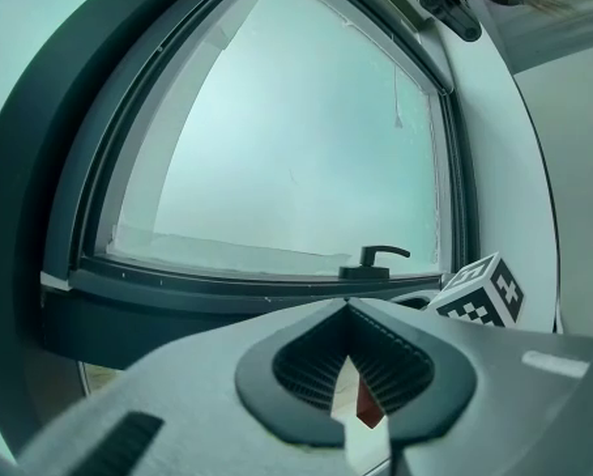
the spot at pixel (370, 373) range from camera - 9.3 centimeters
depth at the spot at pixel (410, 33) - 36.3 centimeters
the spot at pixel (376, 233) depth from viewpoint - 40.5 centimeters
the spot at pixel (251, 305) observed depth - 20.7 centimeters
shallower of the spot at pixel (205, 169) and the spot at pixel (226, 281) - the spot at pixel (226, 281)
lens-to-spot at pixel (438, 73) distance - 46.0 centimeters
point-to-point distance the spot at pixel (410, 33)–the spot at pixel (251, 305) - 84.7 centimeters
